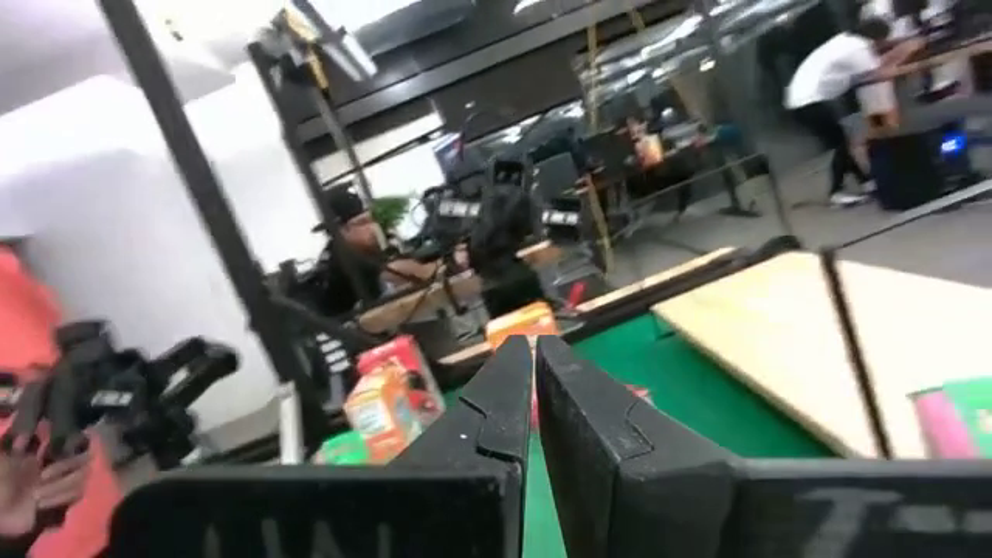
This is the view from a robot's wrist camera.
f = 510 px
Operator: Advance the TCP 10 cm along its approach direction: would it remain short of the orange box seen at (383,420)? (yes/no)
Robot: yes
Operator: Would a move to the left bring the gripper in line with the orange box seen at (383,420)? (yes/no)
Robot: yes
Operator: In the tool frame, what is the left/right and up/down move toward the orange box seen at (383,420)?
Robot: 11.8 cm to the left and 24.9 cm down
